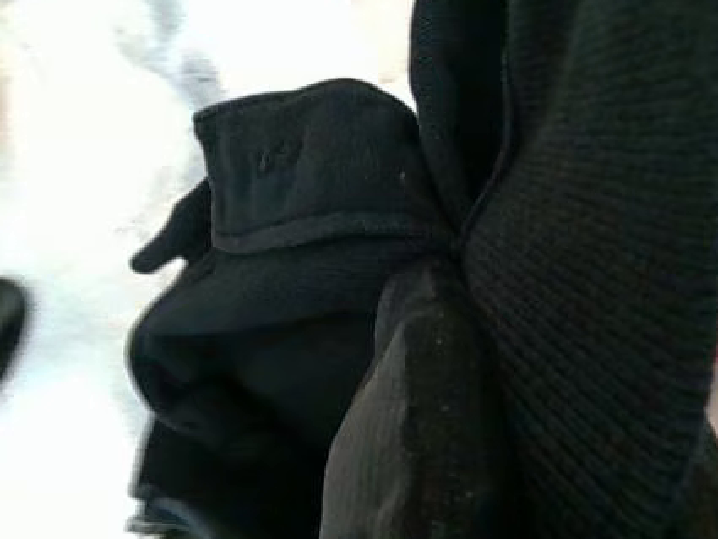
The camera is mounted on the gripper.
lens-to-surface at (0,122) distance: 747 millimetres
lens-to-cloth at (539,208) distance: 70 millimetres
lens-to-surface at (102,440) distance: 706 millimetres
lens-to-surface at (502,443) distance: 60 millimetres
lens-to-surface at (372,198) distance: 107 millimetres
